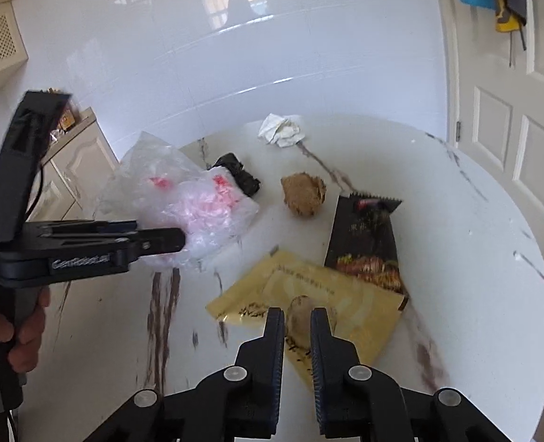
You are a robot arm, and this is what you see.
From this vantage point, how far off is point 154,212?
~0.219 m
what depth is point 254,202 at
~0.266 m
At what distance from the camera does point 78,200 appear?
~1.030 m
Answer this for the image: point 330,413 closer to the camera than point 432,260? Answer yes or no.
yes
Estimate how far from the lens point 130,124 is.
~1.227 m
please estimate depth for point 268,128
~0.318 m
